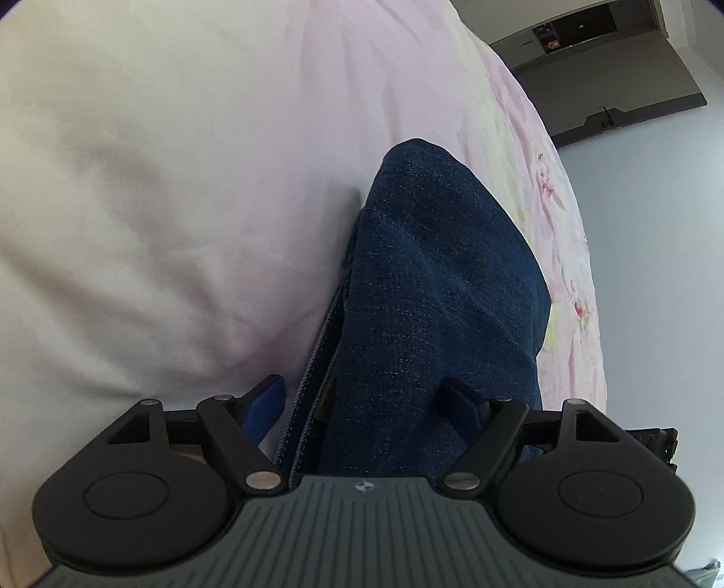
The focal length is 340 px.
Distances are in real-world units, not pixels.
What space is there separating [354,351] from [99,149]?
0.404ft

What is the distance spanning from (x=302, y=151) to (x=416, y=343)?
0.347 ft

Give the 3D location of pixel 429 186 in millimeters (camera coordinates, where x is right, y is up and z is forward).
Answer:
(33, 60, 162)

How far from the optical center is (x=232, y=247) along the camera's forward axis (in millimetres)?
119

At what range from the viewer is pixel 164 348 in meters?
0.096

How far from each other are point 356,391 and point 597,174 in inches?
102.71

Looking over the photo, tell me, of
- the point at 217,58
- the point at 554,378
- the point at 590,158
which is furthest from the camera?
the point at 590,158

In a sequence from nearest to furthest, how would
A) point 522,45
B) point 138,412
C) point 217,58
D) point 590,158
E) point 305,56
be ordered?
point 138,412 < point 217,58 < point 305,56 < point 590,158 < point 522,45

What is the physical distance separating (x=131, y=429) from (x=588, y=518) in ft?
0.367

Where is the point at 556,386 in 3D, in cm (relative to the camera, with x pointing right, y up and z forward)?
(27.7, -11.7, 41.5)

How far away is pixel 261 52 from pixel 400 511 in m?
0.204

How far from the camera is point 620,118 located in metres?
1.624

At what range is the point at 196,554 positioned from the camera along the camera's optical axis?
0.124 feet

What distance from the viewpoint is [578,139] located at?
1.918 metres

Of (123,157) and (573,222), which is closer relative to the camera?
(123,157)

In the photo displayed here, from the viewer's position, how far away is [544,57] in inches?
76.99

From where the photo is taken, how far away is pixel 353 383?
0.401ft

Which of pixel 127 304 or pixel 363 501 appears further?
pixel 127 304

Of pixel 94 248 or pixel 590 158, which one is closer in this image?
pixel 94 248

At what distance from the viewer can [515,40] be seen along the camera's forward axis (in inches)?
118.64

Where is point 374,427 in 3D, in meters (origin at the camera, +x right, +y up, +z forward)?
(0.004, -0.046, 0.121)

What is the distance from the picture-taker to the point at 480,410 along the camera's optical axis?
0.328 ft

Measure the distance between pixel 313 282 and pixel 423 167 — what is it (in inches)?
3.25
